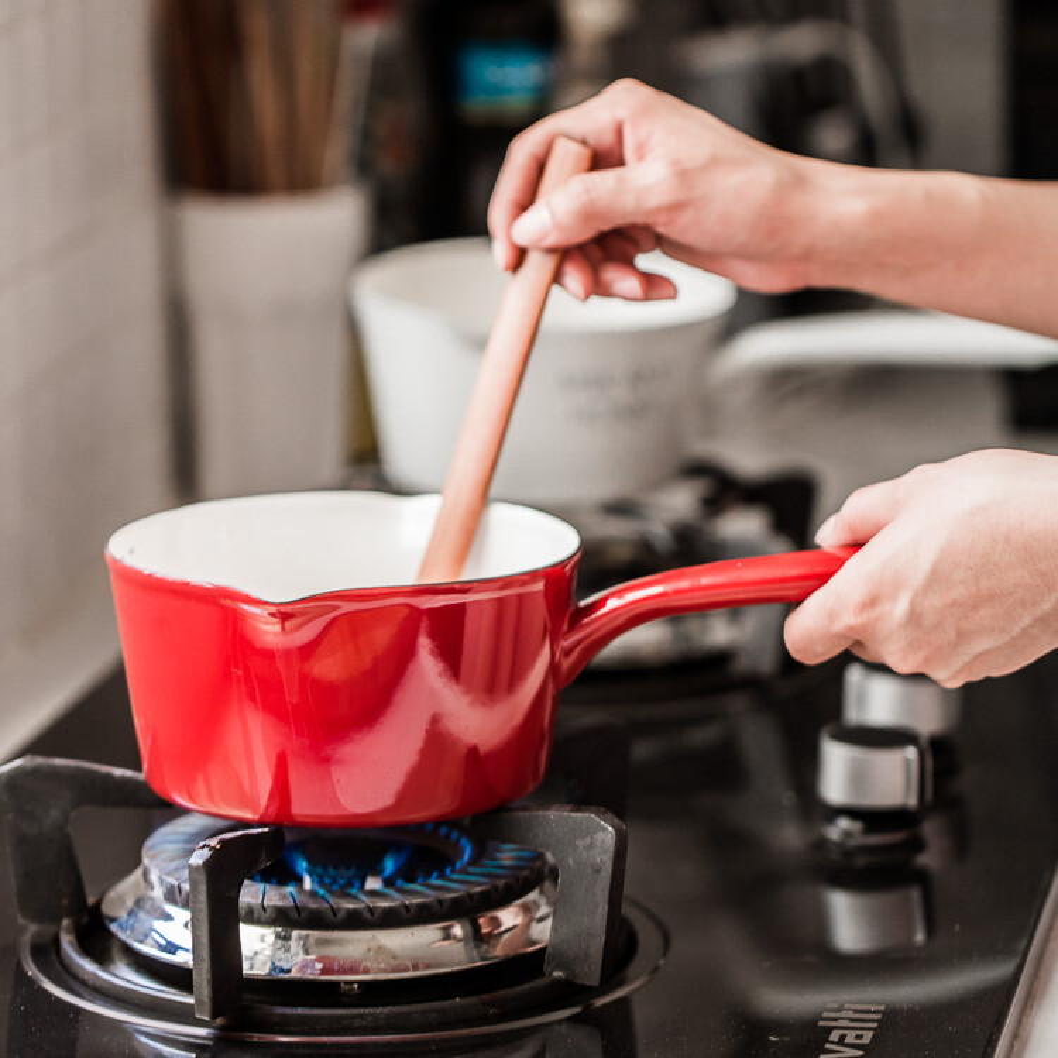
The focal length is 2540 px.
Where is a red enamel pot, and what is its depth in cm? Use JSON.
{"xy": [373, 649], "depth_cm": 77.4}
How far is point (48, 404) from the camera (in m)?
1.21
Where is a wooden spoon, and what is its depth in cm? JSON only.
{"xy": [495, 385], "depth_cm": 89.5}
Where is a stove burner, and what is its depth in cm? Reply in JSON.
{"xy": [347, 903], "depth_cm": 80.5}
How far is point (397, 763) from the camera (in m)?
0.79
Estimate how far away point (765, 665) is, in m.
1.14
